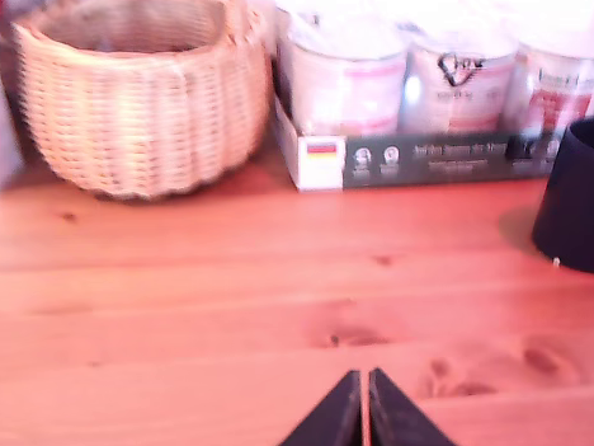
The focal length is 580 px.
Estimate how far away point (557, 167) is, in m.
0.445
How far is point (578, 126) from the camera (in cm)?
45.1
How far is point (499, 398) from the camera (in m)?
0.346
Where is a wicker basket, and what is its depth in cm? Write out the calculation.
Pixel: (149, 118)
Endpoints: (20, 74), (269, 74)
Span in pixels = 269 − 20 = 249 px
Actual span ≈ 19.2 cm
Distance from the camera = focal length × actual span ÷ span in pixels = 580 × 19.2 ÷ 249 = 44.7 cm
